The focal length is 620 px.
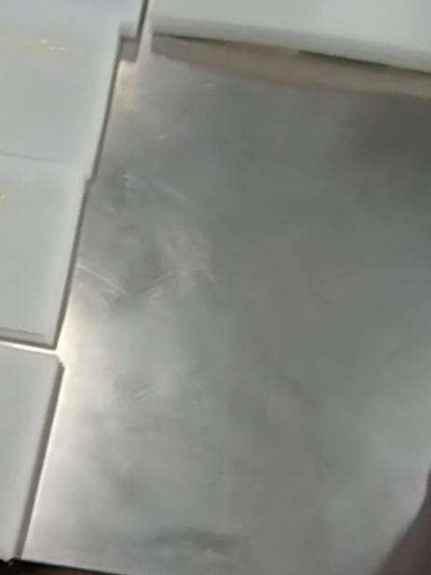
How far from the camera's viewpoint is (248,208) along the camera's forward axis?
586 mm

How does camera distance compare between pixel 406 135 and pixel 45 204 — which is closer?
pixel 45 204

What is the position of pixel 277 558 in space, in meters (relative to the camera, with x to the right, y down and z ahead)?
(0.046, 0.206, 0.469)

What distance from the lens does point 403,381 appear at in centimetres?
53.6

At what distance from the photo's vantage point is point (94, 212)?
551 mm

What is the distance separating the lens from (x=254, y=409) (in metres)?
0.512

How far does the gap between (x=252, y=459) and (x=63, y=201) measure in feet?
0.884

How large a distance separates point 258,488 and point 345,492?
67mm

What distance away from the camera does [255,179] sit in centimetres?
59.6

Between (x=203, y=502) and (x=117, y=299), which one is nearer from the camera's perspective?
(x=203, y=502)

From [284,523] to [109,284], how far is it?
0.241 m

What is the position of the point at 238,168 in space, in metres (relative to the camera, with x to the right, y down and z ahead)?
(0.018, -0.111, 0.597)

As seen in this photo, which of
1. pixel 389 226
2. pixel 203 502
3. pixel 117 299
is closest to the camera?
pixel 203 502

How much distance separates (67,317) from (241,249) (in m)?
0.170

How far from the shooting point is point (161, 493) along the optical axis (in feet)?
1.577

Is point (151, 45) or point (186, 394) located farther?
point (151, 45)

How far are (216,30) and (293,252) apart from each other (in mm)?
241

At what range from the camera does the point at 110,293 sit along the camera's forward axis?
0.530 m

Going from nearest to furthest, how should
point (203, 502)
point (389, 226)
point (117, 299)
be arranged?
point (203, 502) → point (117, 299) → point (389, 226)

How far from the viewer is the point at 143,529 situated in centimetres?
46.9

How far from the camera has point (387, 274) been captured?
1.865 feet

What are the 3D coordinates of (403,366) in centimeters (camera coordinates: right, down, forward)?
(15.2, 6.7, 54.0)

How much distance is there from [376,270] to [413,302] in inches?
1.62
